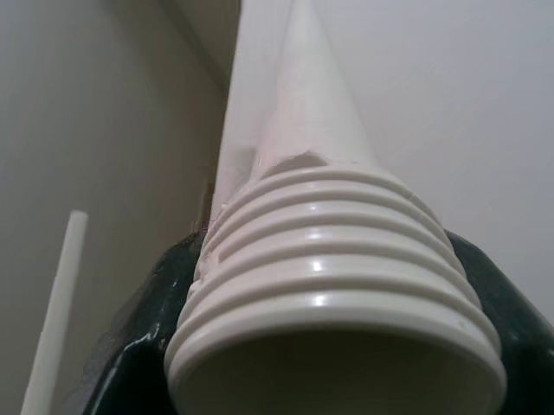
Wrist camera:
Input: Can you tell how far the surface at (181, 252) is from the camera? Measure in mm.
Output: 70 mm.
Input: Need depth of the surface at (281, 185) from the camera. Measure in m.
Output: 0.060 m.
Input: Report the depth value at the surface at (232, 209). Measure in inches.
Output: 2.5 in.
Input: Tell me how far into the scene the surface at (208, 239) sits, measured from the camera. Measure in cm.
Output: 6.6 cm.
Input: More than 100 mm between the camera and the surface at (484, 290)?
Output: No.
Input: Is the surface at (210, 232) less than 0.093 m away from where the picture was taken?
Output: Yes.
